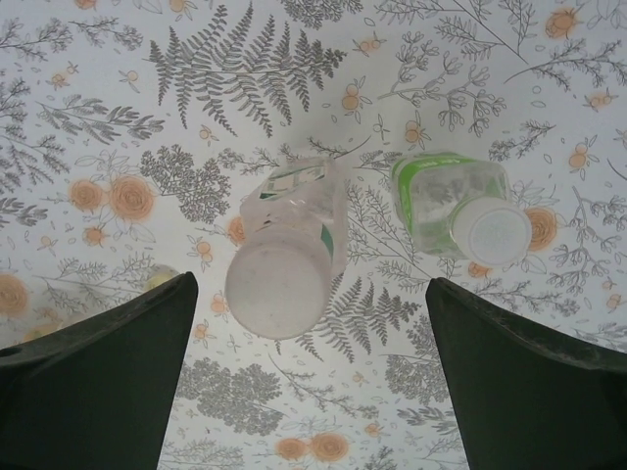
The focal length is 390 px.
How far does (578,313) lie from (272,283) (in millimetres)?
345

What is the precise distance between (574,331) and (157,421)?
38.6 cm

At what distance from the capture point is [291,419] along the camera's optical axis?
406 mm

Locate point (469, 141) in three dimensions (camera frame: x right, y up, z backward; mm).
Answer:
(128, 76, -318)

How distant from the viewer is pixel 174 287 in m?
0.127

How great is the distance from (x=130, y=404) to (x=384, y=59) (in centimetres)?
29.3

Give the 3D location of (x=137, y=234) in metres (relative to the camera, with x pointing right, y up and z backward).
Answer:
(-0.165, -0.001, -0.355)

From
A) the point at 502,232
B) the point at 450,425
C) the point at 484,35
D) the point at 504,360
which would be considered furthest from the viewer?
the point at 450,425

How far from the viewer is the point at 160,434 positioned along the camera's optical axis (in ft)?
0.383

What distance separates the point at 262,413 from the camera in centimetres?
40.6

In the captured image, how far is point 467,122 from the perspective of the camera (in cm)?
31.4

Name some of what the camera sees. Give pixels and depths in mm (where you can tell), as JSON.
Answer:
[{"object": "white cap", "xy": [495, 234], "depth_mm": 176}, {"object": "whitish cap", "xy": [279, 288], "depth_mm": 139}, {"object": "green bottle", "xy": [431, 196], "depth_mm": 220}, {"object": "clear bottle", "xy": [295, 206]}]

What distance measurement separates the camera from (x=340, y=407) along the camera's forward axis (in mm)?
399

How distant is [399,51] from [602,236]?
0.240 m

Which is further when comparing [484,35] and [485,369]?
[484,35]

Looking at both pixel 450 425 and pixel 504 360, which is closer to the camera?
pixel 504 360

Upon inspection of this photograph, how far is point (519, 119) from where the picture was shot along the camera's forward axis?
0.312 meters

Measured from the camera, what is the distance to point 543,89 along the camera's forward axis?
0.305m
